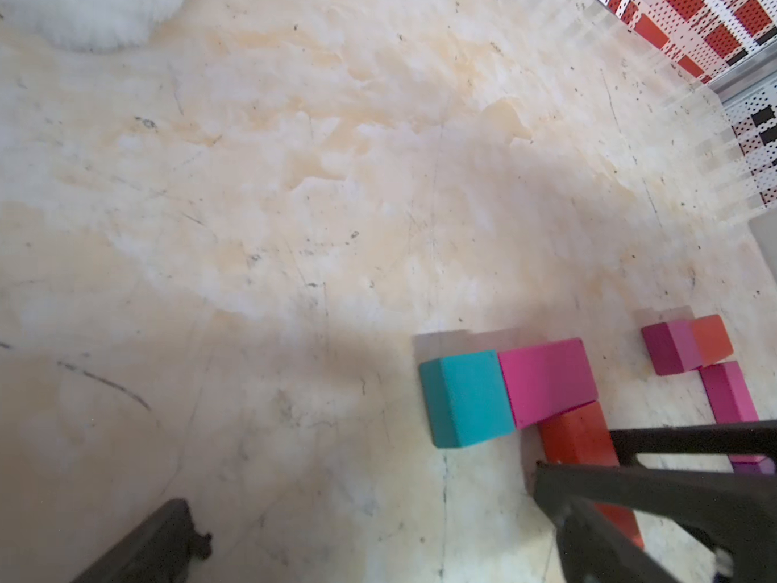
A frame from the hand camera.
how far ahead along the gripper direction is the magenta block at <545, 373>
A. 7.1 cm B. 3.9 cm
A. 7.1 cm

how far ahead along the gripper direction is the red-orange block at <708, 328>
A. 4.2 cm B. 8.3 cm C. 16.4 cm
C. 16.4 cm

how far ahead along the gripper direction is the teal block at <465, 395>
A. 7.9 cm B. 4.7 cm
B. 4.7 cm

Which side would I find the red-orange block at <708, 328> on relative to my fingers, left or right?
A. left B. right
B. right

How should I move, left or right, to get my gripper in line with the magenta block at <545, 373>?
A. right B. left
A. right

How far sideways must you move the gripper to be aligned with the teal block at <465, 395>?
A. right: 3.4 cm B. left: 3.4 cm
A. right: 3.4 cm

